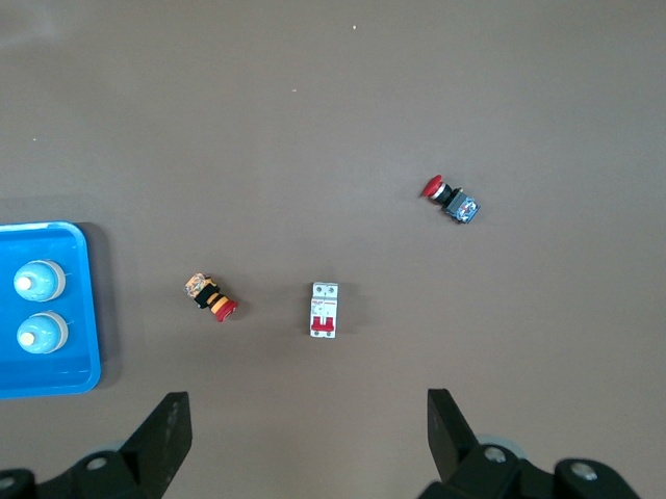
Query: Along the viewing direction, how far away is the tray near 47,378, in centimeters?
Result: I'd estimate 62.9 cm.
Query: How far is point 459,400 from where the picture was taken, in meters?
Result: Roughly 0.628 m.
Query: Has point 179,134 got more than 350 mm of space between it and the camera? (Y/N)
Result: Y.
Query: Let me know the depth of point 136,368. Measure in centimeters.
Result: I'd say 63.4 cm.
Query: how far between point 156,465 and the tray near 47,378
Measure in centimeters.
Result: About 66.1 cm.
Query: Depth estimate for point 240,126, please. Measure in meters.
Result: It's roughly 0.603 m from the lens.
